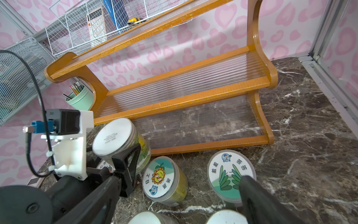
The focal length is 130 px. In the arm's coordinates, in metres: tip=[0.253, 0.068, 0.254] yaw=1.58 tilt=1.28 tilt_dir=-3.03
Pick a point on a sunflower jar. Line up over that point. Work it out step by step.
Sunflower jar: pixel (159, 181)
Where the gripper would land: (211, 218)
Error right in the image ≈ -0.103 m
Error up in the image ≈ 0.065 m
Image right, in the arm's axes = (cos(yaw), sin(yaw)) = (cos(1.58), sin(1.58)) = (-0.009, 1.000)
Image up, in the arm's axes = (-sin(yaw), cos(yaw)) = (-1.000, -0.009)
Move = error right * image right + error up * image up = -0.103 * (-0.009, 1.000) + 0.065 * (-1.000, -0.009) = (-0.064, -0.104) m
New position = tip + move = (0.253, 0.068) + (-0.064, -0.104) = (0.189, -0.036) m
Distance to move = sqrt((-0.064)^2 + (-0.104)^2) = 0.122 m
Lined up before the move (within 0.02 m)? 0.122 >= 0.02, so no
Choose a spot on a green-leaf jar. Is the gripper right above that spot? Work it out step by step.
Green-leaf jar: pixel (230, 170)
Where the gripper would land: (211, 218)
Error right in the image ≈ 0.047 m
Error up in the image ≈ 0.067 m
Image right, in the arm's axes = (cos(yaw), sin(yaw)) = (cos(1.58), sin(1.58)) = (-0.009, 1.000)
Image up, in the arm's axes = (-sin(yaw), cos(yaw)) = (-1.000, -0.009)
Move = error right * image right + error up * image up = 0.047 * (-0.009, 1.000) + 0.067 * (-1.000, -0.009) = (-0.067, 0.046) m
New position = tip + move = (0.253, 0.068) + (-0.067, 0.046) = (0.186, 0.114) m
Distance to move = sqrt((-0.067)^2 + 0.046^2) = 0.081 m
Lined up (within 0.02 m)? 0.081 >= 0.02, so no
